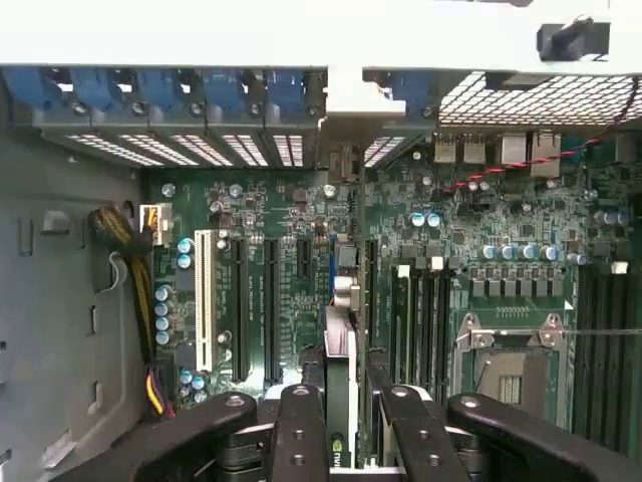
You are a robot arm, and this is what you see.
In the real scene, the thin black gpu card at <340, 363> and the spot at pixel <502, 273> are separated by seven inches, point to point.
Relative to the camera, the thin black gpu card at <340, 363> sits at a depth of five inches.
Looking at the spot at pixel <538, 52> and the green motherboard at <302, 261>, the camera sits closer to the spot at pixel <538, 52>.
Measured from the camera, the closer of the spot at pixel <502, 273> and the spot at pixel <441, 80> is the spot at pixel <441, 80>.
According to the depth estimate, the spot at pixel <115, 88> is five inches from the camera.
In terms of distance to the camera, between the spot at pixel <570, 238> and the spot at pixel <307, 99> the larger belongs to the spot at pixel <570, 238>.
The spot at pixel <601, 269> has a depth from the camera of ten inches.
